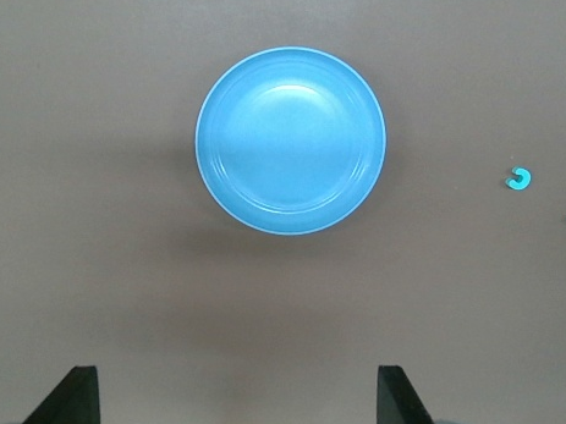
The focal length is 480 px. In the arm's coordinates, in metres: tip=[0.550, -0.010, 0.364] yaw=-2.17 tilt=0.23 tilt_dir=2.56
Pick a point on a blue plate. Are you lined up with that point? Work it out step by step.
Blue plate: pixel (290, 139)
Where the gripper would land: (256, 149)
Error right in the picture ≈ 0.036 m
Error up in the picture ≈ 0.010 m
Picture right, in the arm's axes = (cos(yaw), sin(yaw)) = (cos(-2.17), sin(-2.17)) = (-0.564, -0.826)
Picture up, in the arm's axes = (-sin(yaw), cos(yaw)) = (0.826, -0.564)
Move = error right × picture right + error up × picture up = 0.036 × (-0.564, -0.826) + 0.010 × (0.826, -0.564) = (-0.012, -0.035) m
New position = tip + move = (0.550, -0.010) + (-0.012, -0.035) = (0.538, -0.045) m
Distance to move = √((-0.012)² + (-0.035)²) = 0.037 m
Lined up (within 0.02 m)? 0.037 ≥ 0.02, so no
